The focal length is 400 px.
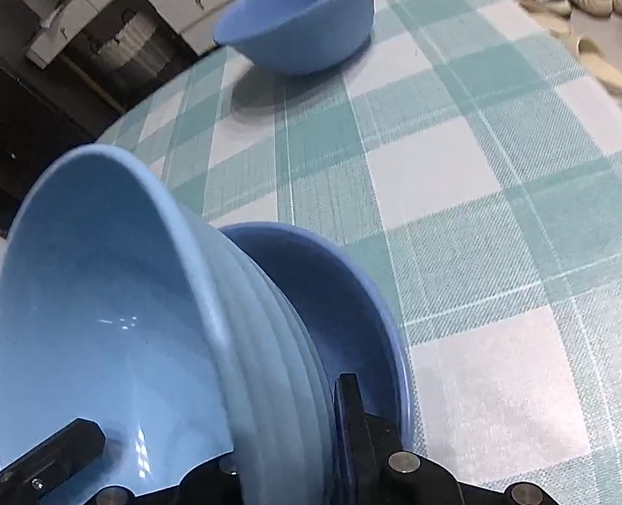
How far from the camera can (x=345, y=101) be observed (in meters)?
0.332

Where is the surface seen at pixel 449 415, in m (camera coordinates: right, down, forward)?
(0.067, 0.077, 0.173)

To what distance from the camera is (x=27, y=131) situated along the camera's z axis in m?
1.712

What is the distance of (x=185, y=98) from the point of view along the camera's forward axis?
0.518m

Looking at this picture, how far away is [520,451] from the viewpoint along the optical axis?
14.7 centimetres

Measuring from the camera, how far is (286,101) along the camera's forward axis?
379 millimetres

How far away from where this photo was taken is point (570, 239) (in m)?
0.183

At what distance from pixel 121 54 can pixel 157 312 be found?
1.847 meters

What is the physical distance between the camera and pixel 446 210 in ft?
0.757

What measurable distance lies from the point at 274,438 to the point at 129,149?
56.8 centimetres

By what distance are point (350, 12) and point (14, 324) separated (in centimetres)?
32.3

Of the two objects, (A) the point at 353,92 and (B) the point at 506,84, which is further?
(A) the point at 353,92

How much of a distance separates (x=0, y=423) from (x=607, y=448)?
0.277 m

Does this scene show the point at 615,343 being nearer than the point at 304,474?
No

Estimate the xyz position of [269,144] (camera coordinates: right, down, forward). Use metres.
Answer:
(-0.037, -0.098, 0.352)

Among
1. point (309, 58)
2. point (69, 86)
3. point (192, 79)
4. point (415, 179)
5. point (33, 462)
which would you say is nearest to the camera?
point (33, 462)

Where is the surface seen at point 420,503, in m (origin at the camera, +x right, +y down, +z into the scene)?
(0.020, 0.045, 0.061)

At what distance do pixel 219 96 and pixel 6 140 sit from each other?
211.2 cm

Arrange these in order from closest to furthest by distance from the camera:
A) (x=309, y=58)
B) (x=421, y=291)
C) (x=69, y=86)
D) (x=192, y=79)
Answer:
1. (x=421, y=291)
2. (x=309, y=58)
3. (x=192, y=79)
4. (x=69, y=86)

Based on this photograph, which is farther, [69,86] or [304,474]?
[69,86]

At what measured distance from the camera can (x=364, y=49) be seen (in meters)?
0.365

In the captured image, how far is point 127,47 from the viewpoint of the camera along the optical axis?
151.5 cm

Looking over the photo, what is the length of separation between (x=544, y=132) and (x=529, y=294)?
0.382 ft
